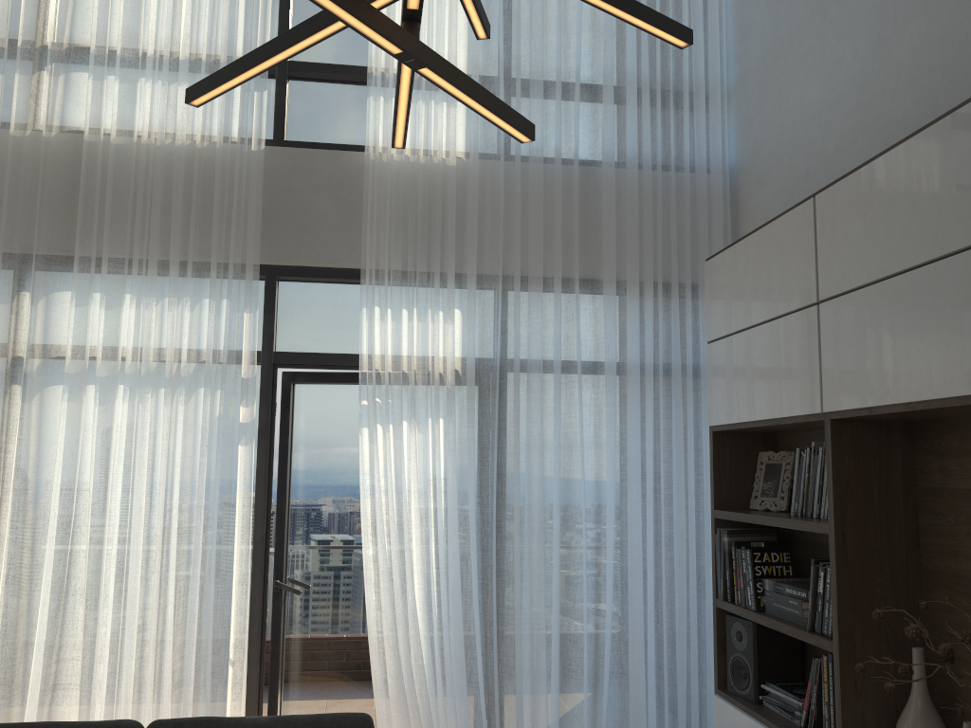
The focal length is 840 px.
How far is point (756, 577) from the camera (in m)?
3.515
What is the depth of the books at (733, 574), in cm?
374.7
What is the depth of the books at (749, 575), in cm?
365.5
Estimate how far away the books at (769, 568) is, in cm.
348.4
